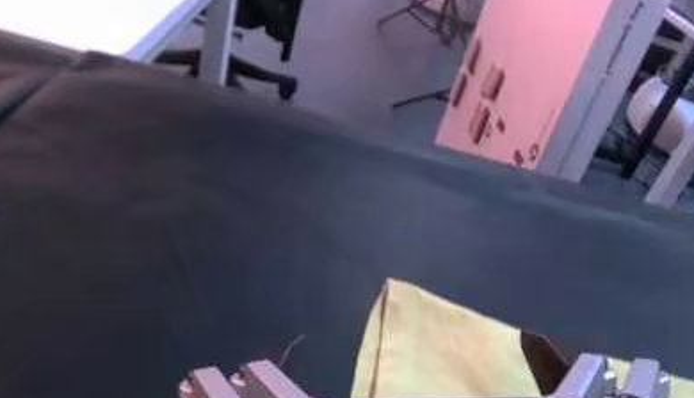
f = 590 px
The camera depth at the shirt at (x=438, y=350) is 325 millimeters.
From point (x=201, y=210) to the shirt at (x=438, y=350) it is 169 millimeters.
In the real scene, point (x=232, y=317) and point (x=266, y=169) are separated by 140 millimeters, point to point.
The estimated depth of point (x=413, y=63) from the camera is 2931 millimeters.
In the depth comparison of point (x=29, y=206) and point (x=564, y=114), the closer one is point (x=29, y=206).
Taking depth into account, point (x=564, y=114) and point (x=413, y=63) are 1859 millimeters apart.
Measured from the camera, the closer of point (x=232, y=317) and point (x=201, y=210) is point (x=232, y=317).
